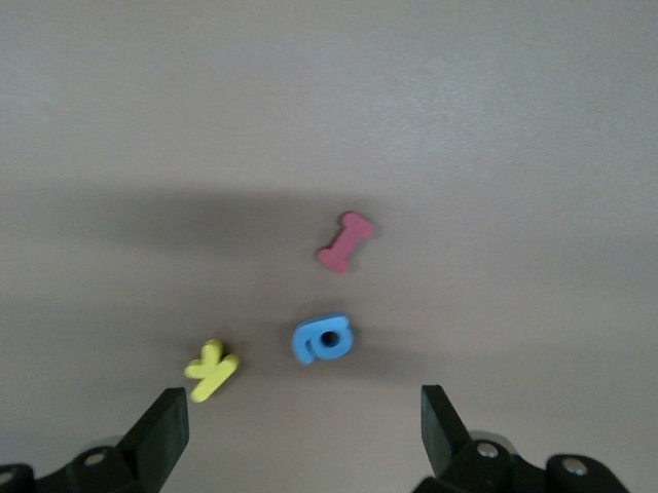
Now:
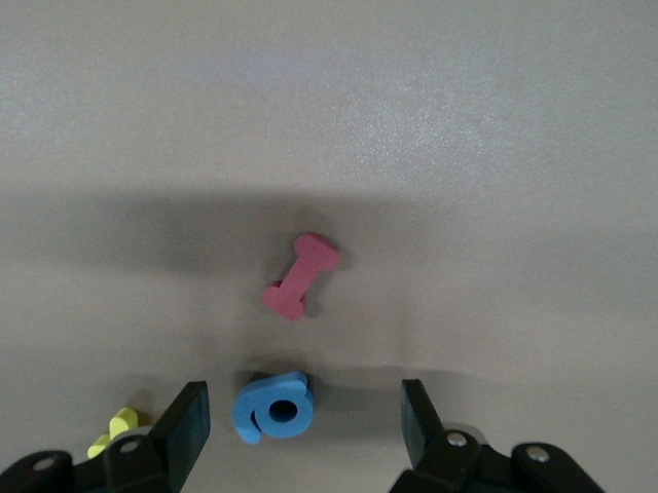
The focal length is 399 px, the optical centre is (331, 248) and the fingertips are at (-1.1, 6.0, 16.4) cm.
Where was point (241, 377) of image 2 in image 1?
[298, 316]
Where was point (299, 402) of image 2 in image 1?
[342, 333]
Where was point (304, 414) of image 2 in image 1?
[346, 341]
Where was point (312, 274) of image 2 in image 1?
[354, 241]
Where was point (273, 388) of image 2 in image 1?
[323, 323]
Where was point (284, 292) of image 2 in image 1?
[333, 253]
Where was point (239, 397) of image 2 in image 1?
[296, 330]
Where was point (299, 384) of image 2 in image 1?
[342, 320]
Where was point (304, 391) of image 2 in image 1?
[346, 325]
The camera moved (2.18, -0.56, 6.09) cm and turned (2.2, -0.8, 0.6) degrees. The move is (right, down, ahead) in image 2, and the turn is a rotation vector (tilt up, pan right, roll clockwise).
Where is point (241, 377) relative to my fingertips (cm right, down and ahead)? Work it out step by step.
Same point in image 1: (298, 316)
Lens distortion: small
Corrected for the turn = (298, 316) rotated by (-2.2, 0.8, -0.6) degrees = (304, 332)
Parallax in x = 304 - 241 = 63 px
Pixels from centre = 304 - 331 = -27 px
Depth = (focal length × move right - pixels from centre × move ahead) / parallax = (399 × 2.18 - (-27) × 6.09) / 63 = (869.82 - (-164.43)) / 63 = 1034.25 / 63 = 16.4 cm
Right of the camera = (x - centre x) × depth / focal length = (241 - 331) × 16.4 / 399 = -3.7 cm
Down from the camera = (y - centre y) × depth / focal length = (377 - 248) × 16.4 / 399 = 5.3 cm
From the fingertips = (right, down, depth) - fingertips = (-3.7, 5.3, 16.4) - (-1.1, 6.0, 16.4) = (-2.6, -0.7, 0.0) cm
Between the fingers? maybe
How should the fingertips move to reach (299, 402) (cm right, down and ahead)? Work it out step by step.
Same point in image 1: (342, 333)
Lens distortion: small
Corrected for the turn = (342, 333) rotated by (-2.2, 0.8, -0.6) degrees = (349, 349)
Parallax in y = 349 - 402 = -53 px
Pixels from centre = 349 - 248 = 101 px
Depth = (focal length × move down - pixels from centre × move ahead) / parallax = (399 × (-0.56) - 101 × 6.09) / (-53) = (-223.44 - 615.09) / (-53) = -838.53 / (-53) = 15.8 cm
Right of the camera = (x - centre x) × depth / focal length = (299 - 331) × 15.8 / 399 = -1.3 cm
Down from the camera = (y - centre y) × depth / focal length = (402 - 248) × 15.8 / 399 = 6.1 cm
From the fingertips = (right, down, depth) - fingertips = (-1.3, 6.1, 15.8) - (-1.1, 6.0, 16.4) = (-0.2, 0.1, -0.6) cm
Between the fingers? yes
